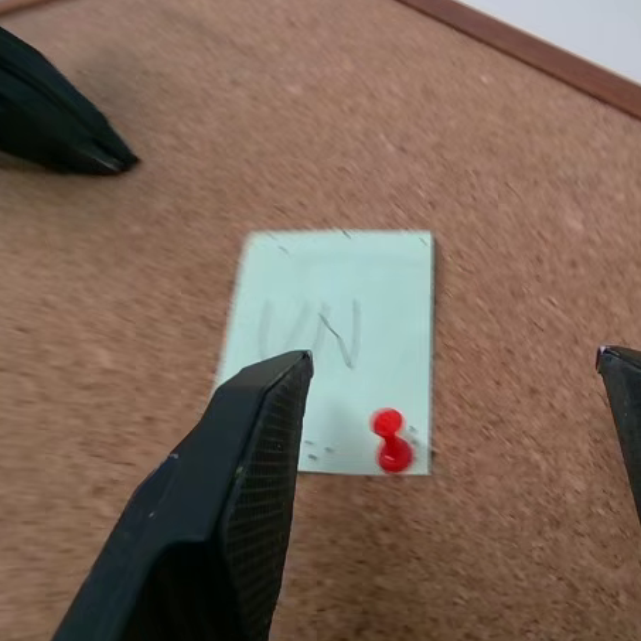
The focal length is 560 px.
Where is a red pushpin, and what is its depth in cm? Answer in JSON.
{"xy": [395, 442], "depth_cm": 11.9}
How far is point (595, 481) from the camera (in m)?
0.117
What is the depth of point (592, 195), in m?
0.174
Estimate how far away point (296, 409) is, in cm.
9.7
